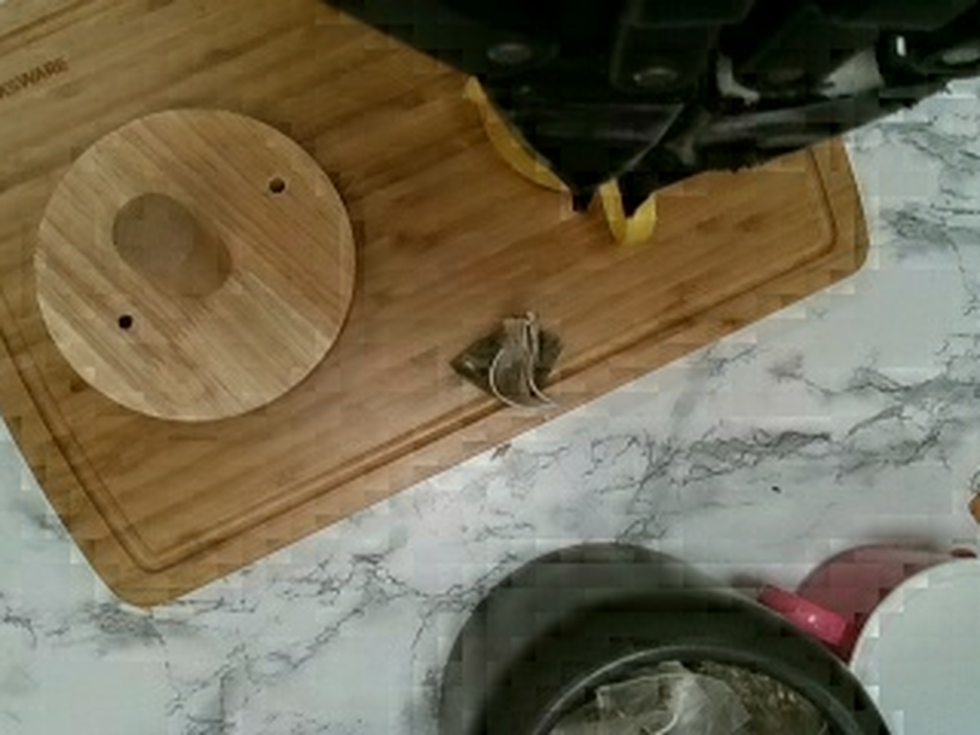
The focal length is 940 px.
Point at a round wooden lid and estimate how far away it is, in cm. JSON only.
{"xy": [194, 261], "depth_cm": 37.4}
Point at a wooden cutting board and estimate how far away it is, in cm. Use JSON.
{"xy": [179, 497], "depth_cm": 44.1}
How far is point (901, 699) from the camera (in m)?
0.382
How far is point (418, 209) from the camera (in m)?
0.455
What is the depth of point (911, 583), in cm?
38.5
